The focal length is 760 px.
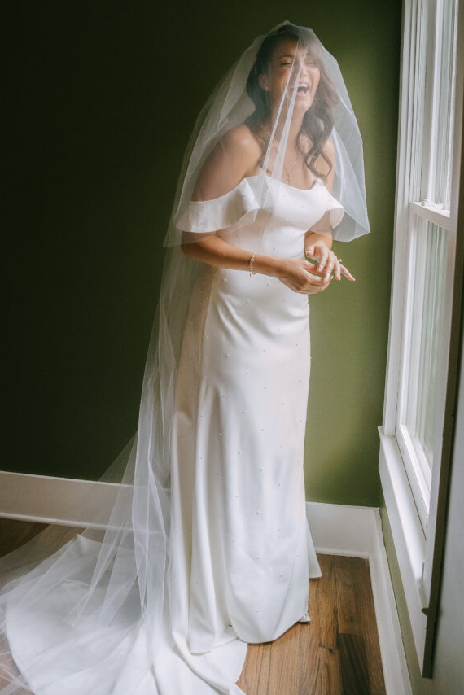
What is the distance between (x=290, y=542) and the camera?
7.74 ft

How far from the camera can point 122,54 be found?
2.61 m

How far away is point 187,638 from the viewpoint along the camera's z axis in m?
2.23

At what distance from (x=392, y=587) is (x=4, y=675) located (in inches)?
45.4

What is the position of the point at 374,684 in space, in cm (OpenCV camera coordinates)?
(40, 95, 215)

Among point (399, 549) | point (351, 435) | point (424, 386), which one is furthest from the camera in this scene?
point (351, 435)

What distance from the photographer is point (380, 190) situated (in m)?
2.58

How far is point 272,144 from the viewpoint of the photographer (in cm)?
206

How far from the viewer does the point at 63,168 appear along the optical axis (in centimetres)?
274

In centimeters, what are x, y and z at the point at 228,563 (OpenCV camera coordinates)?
(-1, 65, 228)

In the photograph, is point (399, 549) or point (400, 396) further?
point (400, 396)

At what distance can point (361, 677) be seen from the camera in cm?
219

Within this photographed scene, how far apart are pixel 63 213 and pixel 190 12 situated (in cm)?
83

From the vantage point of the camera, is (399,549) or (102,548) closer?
(399,549)

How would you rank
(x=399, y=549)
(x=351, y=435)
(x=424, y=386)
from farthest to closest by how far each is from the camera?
(x=351, y=435) > (x=424, y=386) > (x=399, y=549)

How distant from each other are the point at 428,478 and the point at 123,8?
6.05 feet

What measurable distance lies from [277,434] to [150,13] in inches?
58.7

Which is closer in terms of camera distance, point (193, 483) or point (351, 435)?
point (193, 483)

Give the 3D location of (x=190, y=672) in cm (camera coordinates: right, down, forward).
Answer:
(-12, 91, 213)

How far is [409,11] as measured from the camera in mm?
2364

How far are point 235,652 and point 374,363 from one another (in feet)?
3.58

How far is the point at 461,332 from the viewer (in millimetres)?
1386

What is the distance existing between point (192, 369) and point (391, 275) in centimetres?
82
